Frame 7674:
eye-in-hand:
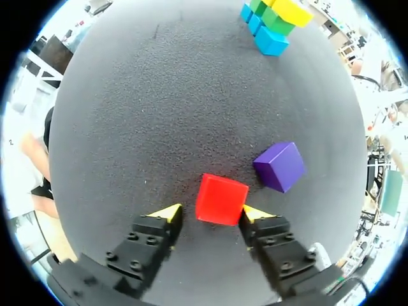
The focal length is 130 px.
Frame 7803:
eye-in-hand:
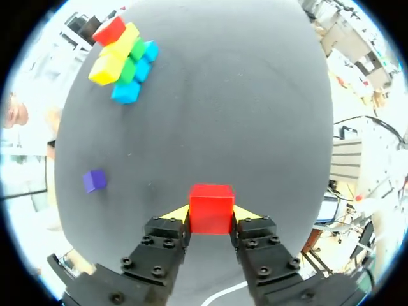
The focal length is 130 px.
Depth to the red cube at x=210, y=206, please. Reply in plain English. That's 9.0 cm.
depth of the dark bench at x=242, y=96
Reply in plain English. Its depth is about 16.7 cm.
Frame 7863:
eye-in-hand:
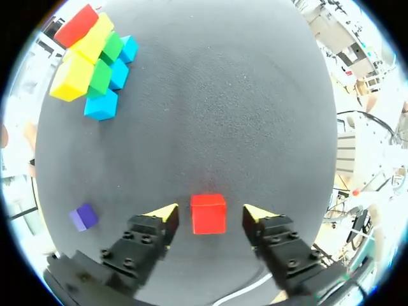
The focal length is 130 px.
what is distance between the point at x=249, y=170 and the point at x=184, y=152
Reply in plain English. I get 7.1 cm.
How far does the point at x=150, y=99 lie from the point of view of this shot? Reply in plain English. Maybe 13.0 cm.
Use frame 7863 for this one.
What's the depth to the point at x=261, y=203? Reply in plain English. It's 14.2 cm away.
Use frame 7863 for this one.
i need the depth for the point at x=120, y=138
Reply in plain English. Its depth is about 12.8 cm.
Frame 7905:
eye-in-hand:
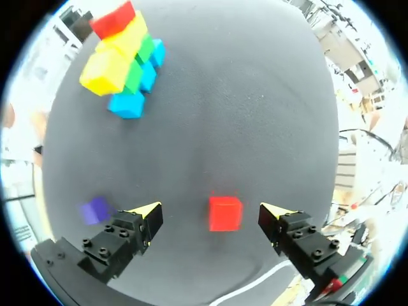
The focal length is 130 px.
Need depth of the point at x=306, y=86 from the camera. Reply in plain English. Approximately 16.7 cm.
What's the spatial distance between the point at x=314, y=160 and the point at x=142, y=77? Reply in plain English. 26.4 cm or so.
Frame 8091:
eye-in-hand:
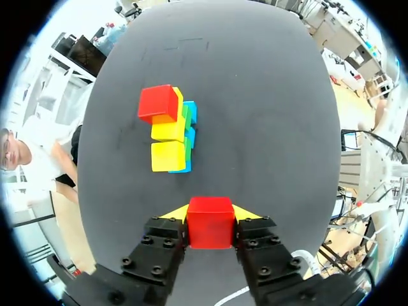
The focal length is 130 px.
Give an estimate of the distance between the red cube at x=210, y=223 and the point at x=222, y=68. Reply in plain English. Approximately 26.4 cm.
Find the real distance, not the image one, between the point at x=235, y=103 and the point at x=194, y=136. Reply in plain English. Straight line: 9.6 cm.
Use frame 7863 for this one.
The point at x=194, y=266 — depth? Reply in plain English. Depth: 13.8 cm.
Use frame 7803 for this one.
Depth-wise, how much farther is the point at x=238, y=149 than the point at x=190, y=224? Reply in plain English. About 7.5 cm further away.
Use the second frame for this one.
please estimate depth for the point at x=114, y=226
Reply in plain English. Close to 17.4 cm.
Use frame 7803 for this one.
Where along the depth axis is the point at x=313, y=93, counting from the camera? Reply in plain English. The camera is 16.0 cm from the point at x=313, y=93.
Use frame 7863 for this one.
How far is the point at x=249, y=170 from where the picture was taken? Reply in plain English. Maybe 14.0 cm.
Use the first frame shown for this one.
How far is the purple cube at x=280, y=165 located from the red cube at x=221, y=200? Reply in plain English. Best guess: 5.1 cm.
